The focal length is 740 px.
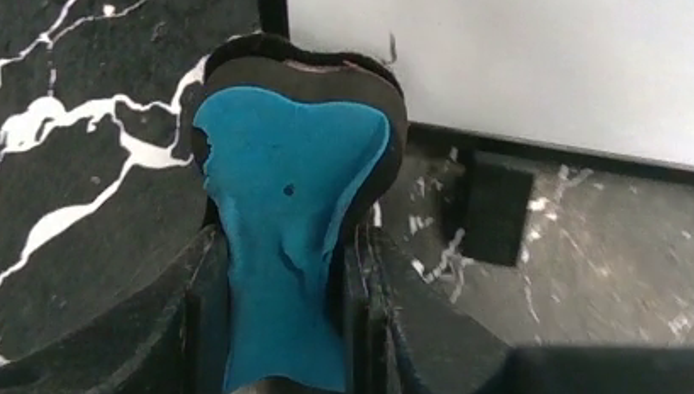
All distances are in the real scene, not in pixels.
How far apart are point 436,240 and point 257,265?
0.066 metres

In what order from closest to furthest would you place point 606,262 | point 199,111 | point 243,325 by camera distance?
point 199,111
point 243,325
point 606,262

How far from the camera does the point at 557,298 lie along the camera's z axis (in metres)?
0.184

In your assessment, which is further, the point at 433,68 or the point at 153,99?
the point at 153,99

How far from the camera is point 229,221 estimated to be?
12.9 cm

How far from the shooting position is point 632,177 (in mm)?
182

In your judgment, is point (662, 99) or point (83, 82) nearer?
point (662, 99)

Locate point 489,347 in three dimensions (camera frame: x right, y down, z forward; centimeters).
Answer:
(1.6, 1.7, 8.6)

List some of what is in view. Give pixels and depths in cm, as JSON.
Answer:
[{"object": "blue eraser", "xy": [294, 168], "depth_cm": 12.4}]

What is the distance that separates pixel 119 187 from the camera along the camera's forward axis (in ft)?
0.646

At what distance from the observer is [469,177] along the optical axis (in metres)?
0.187

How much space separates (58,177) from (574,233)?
0.448 feet

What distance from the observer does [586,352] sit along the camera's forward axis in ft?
0.117

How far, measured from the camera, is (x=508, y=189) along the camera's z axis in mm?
185

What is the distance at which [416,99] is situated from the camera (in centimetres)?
15.5

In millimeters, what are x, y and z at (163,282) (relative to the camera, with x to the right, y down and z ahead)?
(-27, 13, 110)

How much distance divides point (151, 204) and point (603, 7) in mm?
125
